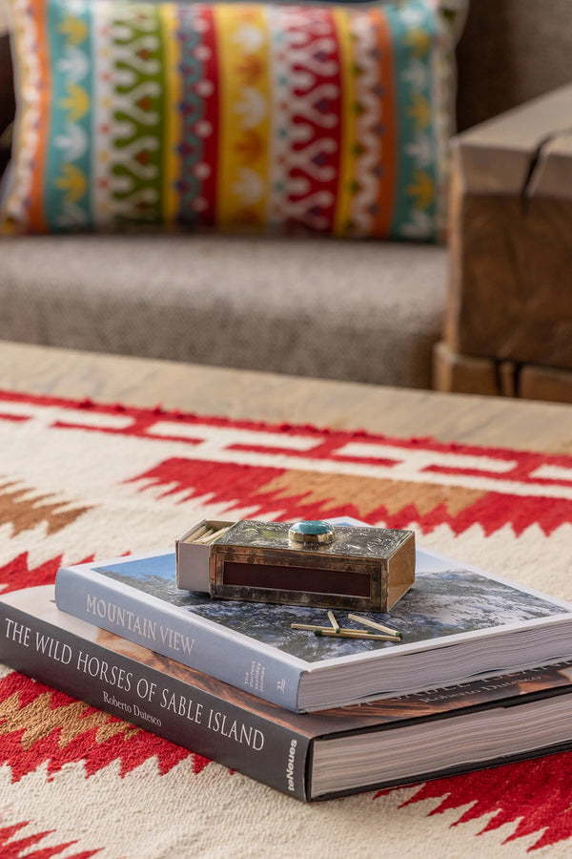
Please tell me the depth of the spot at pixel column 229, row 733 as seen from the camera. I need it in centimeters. About 103.1 centimeters.
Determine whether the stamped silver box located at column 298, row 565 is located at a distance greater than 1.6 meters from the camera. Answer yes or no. No.
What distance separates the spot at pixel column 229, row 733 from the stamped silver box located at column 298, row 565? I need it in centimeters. 11.2 centimeters
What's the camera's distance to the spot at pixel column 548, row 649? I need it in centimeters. I'd say 106.9 centimeters.
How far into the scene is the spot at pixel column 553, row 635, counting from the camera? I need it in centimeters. Depth: 106.7 centimeters.
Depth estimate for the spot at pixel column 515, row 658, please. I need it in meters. About 1.062 meters from the camera.
